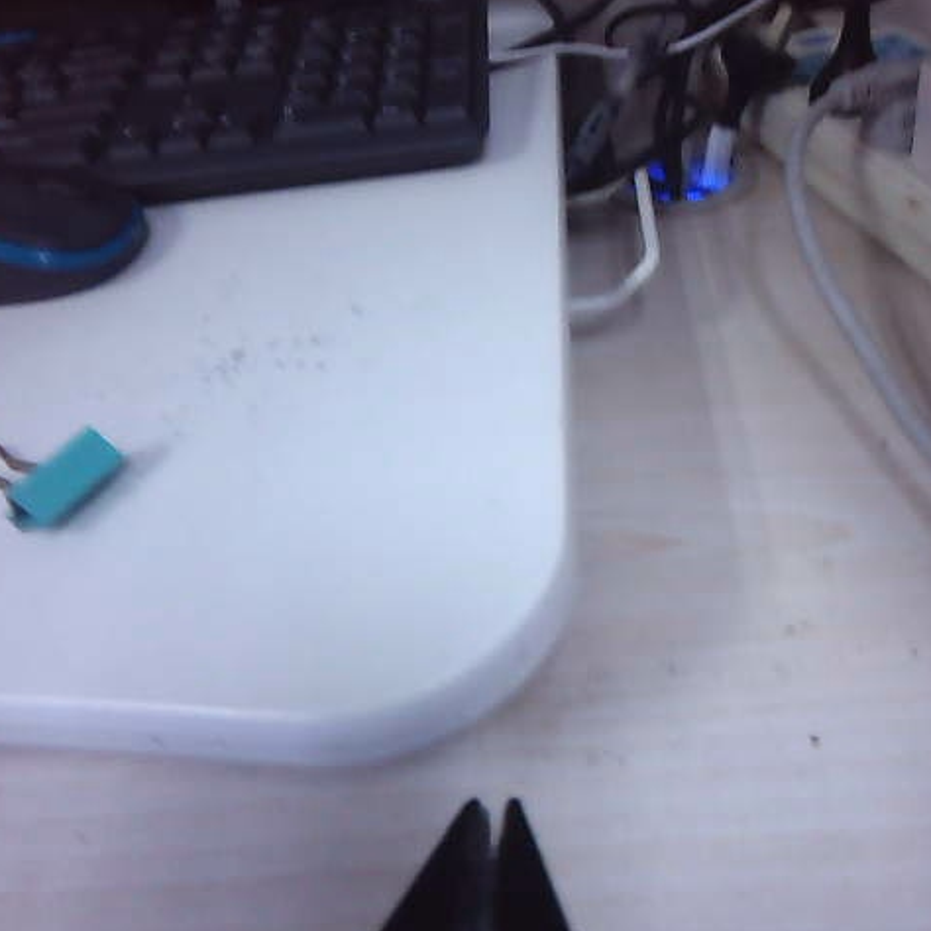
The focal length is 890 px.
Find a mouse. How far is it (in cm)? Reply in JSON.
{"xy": [32, 232], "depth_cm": 28.9}
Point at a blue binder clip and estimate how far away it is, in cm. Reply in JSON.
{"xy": [46, 492], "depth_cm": 21.5}
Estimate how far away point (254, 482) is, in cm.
22.7
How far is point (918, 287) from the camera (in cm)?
36.1
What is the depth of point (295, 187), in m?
0.347
